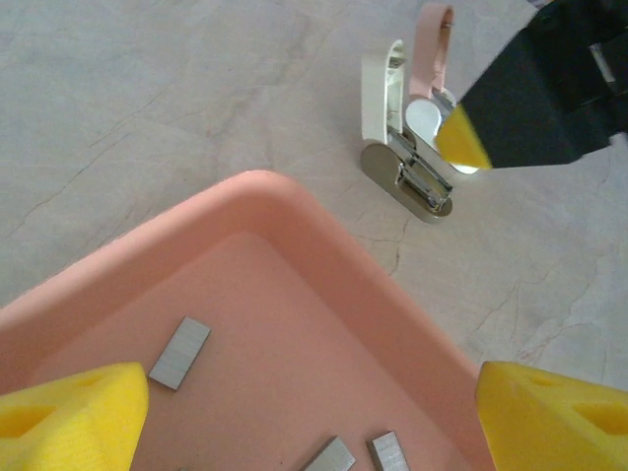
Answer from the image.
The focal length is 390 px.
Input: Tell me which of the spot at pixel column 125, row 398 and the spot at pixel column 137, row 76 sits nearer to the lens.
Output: the spot at pixel column 125, row 398
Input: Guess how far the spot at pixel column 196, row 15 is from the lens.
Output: 259 millimeters
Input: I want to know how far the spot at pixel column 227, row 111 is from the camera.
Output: 229 millimeters
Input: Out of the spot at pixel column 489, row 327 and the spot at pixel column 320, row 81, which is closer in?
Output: the spot at pixel column 489, row 327
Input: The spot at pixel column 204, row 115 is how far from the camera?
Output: 221 millimeters
